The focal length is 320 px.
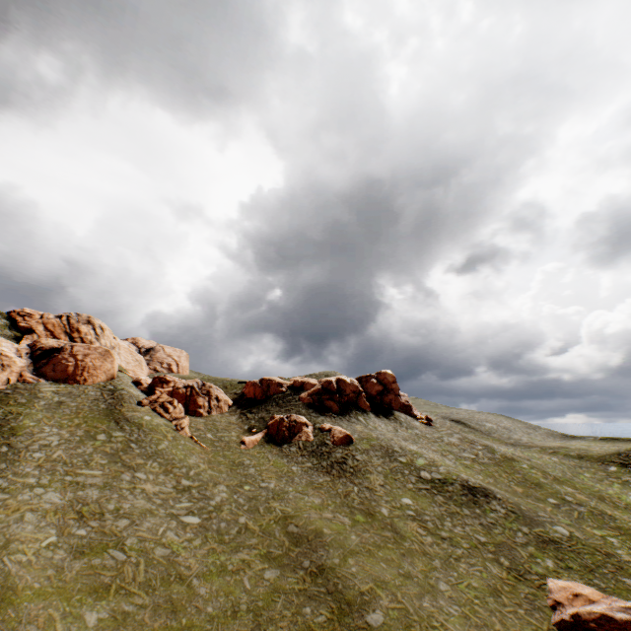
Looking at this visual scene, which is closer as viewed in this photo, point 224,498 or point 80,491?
point 80,491

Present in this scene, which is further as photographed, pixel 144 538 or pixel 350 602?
pixel 144 538

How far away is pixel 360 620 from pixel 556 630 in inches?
538

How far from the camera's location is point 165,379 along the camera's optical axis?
49.4 m

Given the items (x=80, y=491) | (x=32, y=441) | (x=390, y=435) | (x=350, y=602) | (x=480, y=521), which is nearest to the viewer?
(x=350, y=602)

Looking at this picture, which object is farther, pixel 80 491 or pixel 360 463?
pixel 360 463

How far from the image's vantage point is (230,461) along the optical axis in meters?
35.9

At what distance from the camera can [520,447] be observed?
6031cm

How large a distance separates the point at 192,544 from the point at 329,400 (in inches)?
1159

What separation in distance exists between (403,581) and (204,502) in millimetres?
17103

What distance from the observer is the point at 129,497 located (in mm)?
25484

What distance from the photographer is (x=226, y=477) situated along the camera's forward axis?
3256 cm

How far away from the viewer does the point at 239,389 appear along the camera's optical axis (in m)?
61.0

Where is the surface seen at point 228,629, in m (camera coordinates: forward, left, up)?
(17.58, 4.86, -17.50)

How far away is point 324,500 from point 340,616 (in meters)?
11.8

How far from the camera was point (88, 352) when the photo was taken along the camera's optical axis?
148 ft

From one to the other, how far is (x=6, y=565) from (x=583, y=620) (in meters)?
35.0

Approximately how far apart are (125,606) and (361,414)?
37.1m

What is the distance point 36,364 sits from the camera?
42812 millimetres

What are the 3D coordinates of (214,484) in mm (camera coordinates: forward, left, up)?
(30609, 9805, -16405)

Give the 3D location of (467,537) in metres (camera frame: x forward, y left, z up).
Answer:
(28.45, -13.74, -20.05)

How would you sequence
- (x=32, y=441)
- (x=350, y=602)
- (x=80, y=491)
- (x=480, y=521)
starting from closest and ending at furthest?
(x=350, y=602)
(x=80, y=491)
(x=32, y=441)
(x=480, y=521)

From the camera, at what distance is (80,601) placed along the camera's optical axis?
54.9ft
